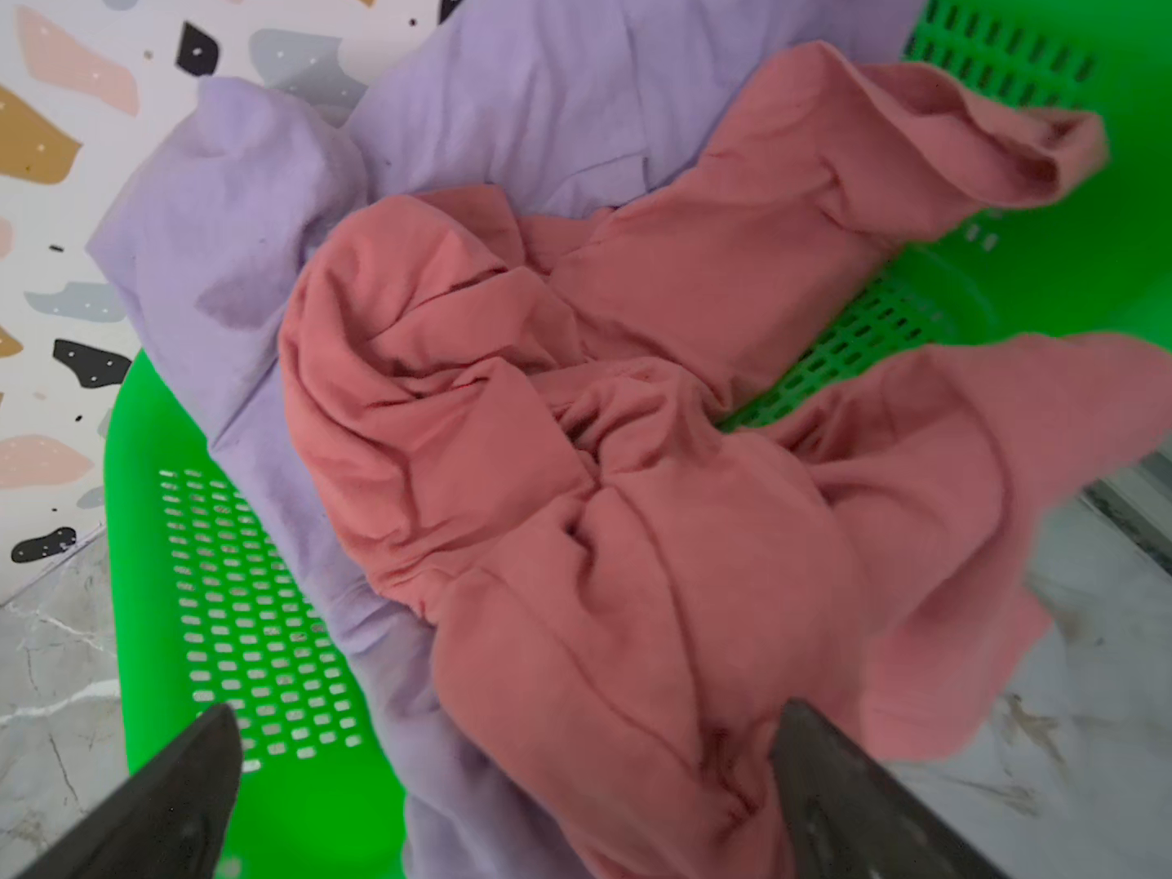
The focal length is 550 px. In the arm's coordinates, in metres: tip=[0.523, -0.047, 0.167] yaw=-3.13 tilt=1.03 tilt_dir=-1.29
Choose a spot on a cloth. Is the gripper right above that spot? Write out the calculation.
Cloth: at (652, 573)
Spot straight below the gripper: (532, 731)
Gap right in the image ≈ 0.025 m
Gap up in the image ≈ 0.028 m
Image right, in the arm's axes = (cos(yaw), sin(yaw)) = (cos(-3.13), sin(-3.13)) = (-1.000, -0.012)
Image up, in the arm's axes = (-sin(yaw), cos(yaw)) = (0.012, -1.000)
Move = gap right · image right + gap up · image up = 0.025 · (-1.000, -0.012) + 0.028 · (0.012, -1.000) = (-0.025, -0.028) m
Goal = tip + move = (0.523, -0.047) + (-0.025, -0.028) = (0.498, -0.075) m
Length of the move = √((-0.025)² + (-0.028)²) = 0.038 m
Lined up (within 0.02 m)? 0.038 ≥ 0.02, so no
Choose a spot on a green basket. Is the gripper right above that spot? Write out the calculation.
Green basket: at (1060, 22)
Spot straight below the gripper: (532, 731)
Gap right in the image ≈ 0.161 m
Gap up in the image ≈ 0.174 m
Image right, in the arm's axes = (cos(yaw), sin(yaw)) = (cos(-3.13), sin(-3.13)) = (-1.000, -0.012)
Image up, in the arm's axes = (-sin(yaw), cos(yaw)) = (0.012, -1.000)
Move = gap right · image right + gap up · image up = 0.161 · (-1.000, -0.012) + 0.174 · (0.012, -1.000) = (-0.159, -0.176) m
Goal = tip + move = (0.523, -0.047) + (-0.159, -0.176) = (0.364, -0.223) m
Length of the move = √((-0.159)² + (-0.176)²) = 0.237 m
Lined up (within 0.02 m)? 0.237 ≥ 0.02, so no
